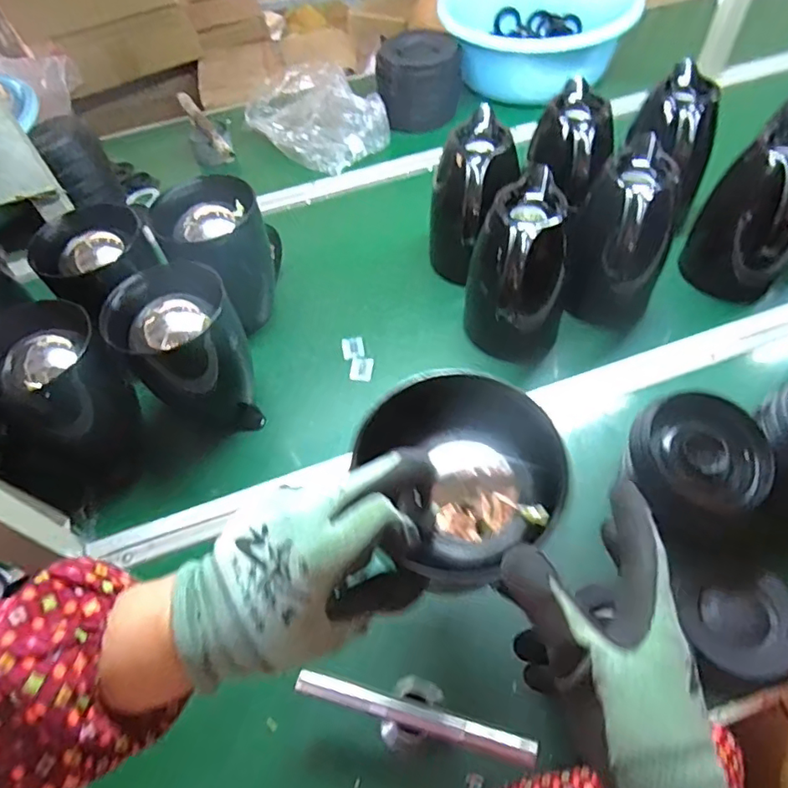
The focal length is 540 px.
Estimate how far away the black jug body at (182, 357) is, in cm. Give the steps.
Edge pixels: (189, 261), (191, 419)
Actual span ≈ 18.7 cm
Span in the image = √((191 − 189)² + (419 − 261)²) = 158 px
Depth = focal length × actual span / span in the image = 540 × 18.7 / 158 = 63.9 cm
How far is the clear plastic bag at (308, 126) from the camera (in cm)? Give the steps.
Edge pixels: (272, 78), (373, 155)
Actual span ≈ 24.2 cm
Span in the image = √((373 − 272)² + (155 − 78)²) = 127 px
Depth = focal length × actual span / span in the image = 540 × 24.2 / 127 = 102.9 cm
